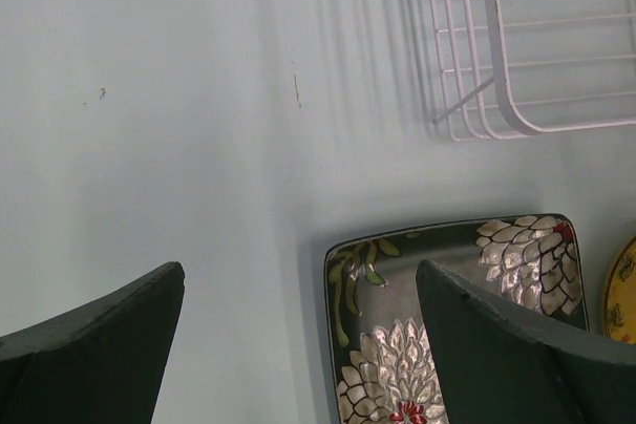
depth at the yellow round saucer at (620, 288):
13.0 inches
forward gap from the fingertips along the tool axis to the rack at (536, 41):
9.6 inches
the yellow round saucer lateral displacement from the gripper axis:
Right: 10.3 inches
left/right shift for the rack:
Right: 7.6 inches
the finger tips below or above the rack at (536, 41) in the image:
Below
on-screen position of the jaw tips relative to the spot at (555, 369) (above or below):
Above
